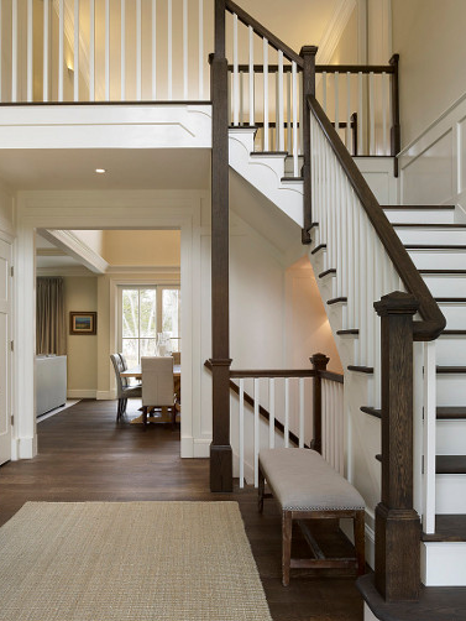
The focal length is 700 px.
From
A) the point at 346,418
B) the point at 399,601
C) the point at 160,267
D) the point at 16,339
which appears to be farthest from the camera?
the point at 160,267

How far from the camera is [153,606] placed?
2.96m

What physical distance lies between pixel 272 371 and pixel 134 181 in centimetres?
227

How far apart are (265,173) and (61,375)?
7746 mm

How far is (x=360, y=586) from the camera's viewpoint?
8.72 ft

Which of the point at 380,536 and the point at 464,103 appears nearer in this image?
the point at 380,536

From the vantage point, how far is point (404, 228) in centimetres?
446

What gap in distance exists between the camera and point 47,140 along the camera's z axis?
4964 mm

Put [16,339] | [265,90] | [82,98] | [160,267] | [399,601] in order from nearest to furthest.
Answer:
[399,601], [265,90], [16,339], [82,98], [160,267]

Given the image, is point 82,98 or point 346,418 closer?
point 346,418

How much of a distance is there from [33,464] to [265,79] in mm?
3772

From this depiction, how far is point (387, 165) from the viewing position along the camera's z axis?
598cm

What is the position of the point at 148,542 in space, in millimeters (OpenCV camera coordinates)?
(-437, 1186, 3791)

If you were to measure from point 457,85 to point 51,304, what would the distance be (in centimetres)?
1015

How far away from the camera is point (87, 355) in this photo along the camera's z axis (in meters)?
13.4

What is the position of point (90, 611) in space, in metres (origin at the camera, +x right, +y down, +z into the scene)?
(-0.56, 1.17, 2.91)

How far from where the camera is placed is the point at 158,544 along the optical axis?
12.3ft

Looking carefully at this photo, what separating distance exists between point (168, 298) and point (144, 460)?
7046 mm

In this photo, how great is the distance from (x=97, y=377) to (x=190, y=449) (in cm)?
714

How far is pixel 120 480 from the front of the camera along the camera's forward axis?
5482 millimetres

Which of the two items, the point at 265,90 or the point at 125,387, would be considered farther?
the point at 125,387

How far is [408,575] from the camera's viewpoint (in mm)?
2500

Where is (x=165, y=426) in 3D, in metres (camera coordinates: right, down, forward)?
(-0.88, 1.46, 9.26)
